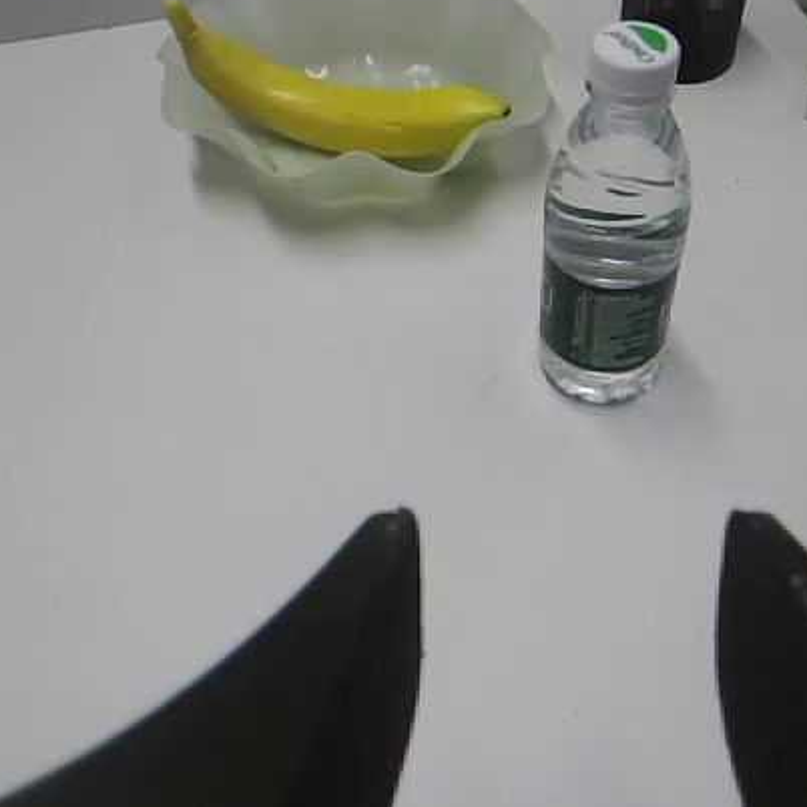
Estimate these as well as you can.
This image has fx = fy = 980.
Let's figure out how wide the bottle at x=619, y=177 is. I need it in meters. Reply in plain English.
Close to 0.056 m.

Would you say the bottle at x=619, y=177 or the banana at x=334, y=117 is farther from the camera? Reply in plain English.
Probably the banana.

